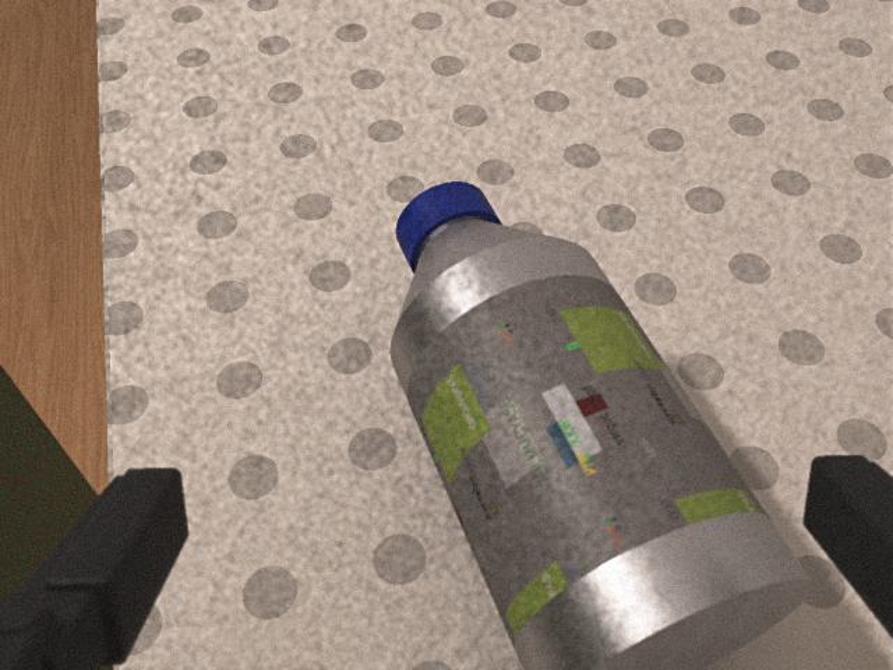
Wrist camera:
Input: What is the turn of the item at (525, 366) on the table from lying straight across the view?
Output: around 69°
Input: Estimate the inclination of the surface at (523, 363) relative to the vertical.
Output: around 71°
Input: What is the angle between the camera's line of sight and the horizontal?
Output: around 53°
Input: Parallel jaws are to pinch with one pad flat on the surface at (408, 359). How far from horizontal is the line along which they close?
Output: around 19°
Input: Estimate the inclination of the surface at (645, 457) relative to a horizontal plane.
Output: around 7°
